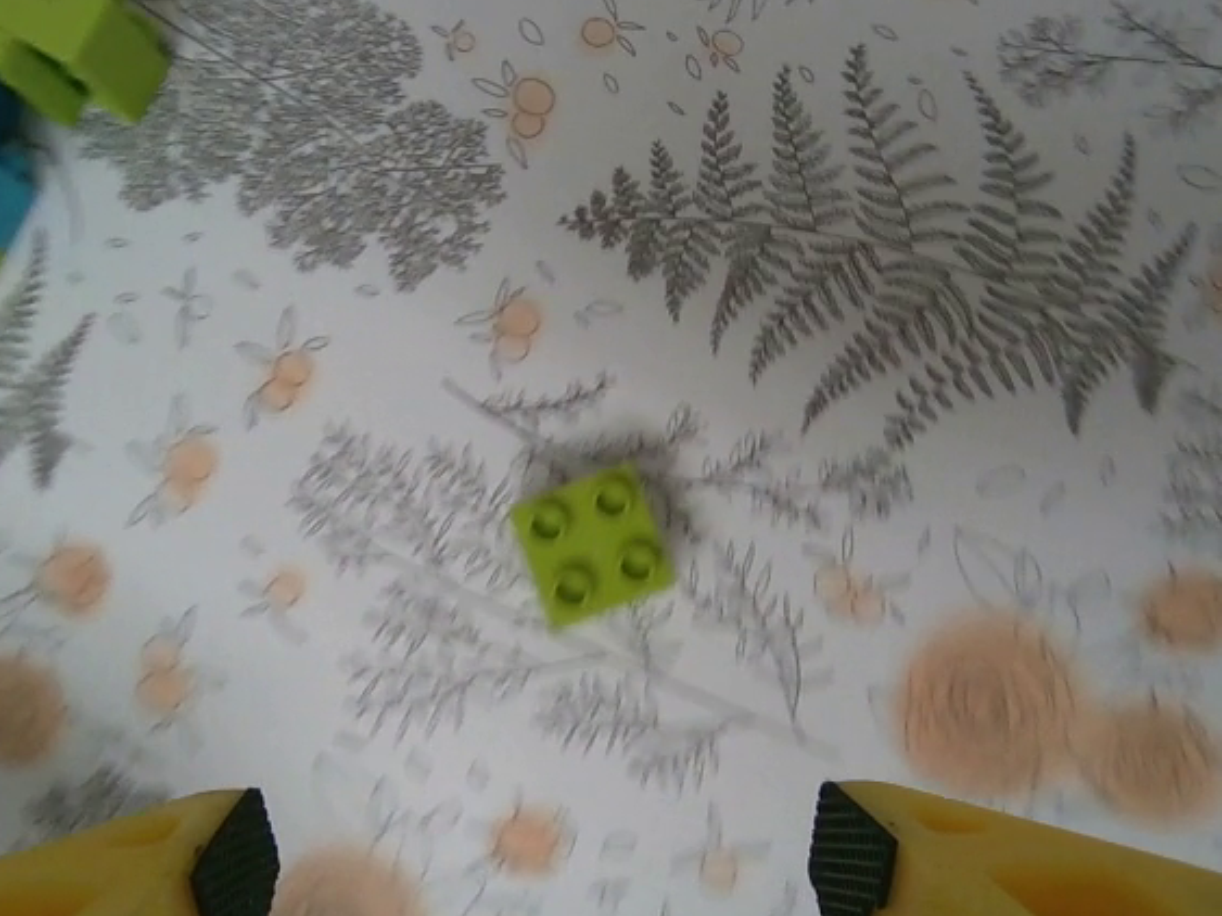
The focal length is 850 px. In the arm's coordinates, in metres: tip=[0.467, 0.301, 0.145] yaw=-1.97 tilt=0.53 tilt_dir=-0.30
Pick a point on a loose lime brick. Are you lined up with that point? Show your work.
Loose lime brick: pixel (593, 543)
Going straight down, the gripper lands at: (567, 684)
Gap right in the picture ≈ 0.007 m
Gap up in the picture ≈ 0.034 m
Picture right, in the arm's axes = (cos(yaw), sin(yaw)) = (cos(-1.97), sin(-1.97)) = (-0.389, -0.921)
Picture up, in the arm's axes = (-sin(yaw), cos(yaw)) = (0.921, -0.389)
Move = gap right · picture right + gap up · picture up = 0.007 · (-0.389, -0.921) + 0.034 · (0.921, -0.389) = (0.029, -0.020) m
Target = tip + move = (0.467, 0.301) + (0.029, -0.020) = (0.496, 0.281) m
Length of the move = √(0.029² + (-0.020)²) = 0.035 m
Lined up (within 0.02 m)? 0.035 ≥ 0.02, so no
